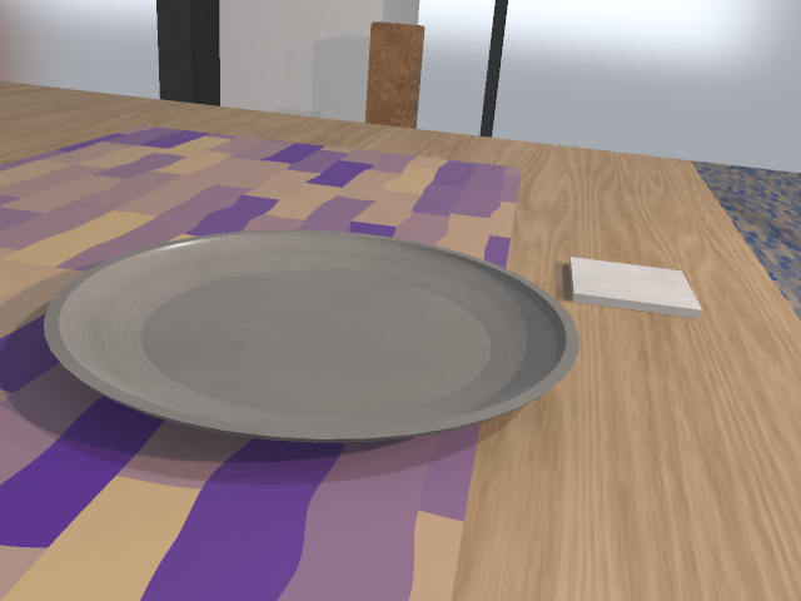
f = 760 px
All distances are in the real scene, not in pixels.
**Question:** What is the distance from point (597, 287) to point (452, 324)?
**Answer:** about 3.4 in

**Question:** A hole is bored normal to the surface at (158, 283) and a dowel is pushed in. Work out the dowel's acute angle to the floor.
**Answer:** about 74 deg

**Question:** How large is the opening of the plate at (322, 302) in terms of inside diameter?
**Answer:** about 6.8 in

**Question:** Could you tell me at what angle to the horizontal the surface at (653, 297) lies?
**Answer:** about 1 deg

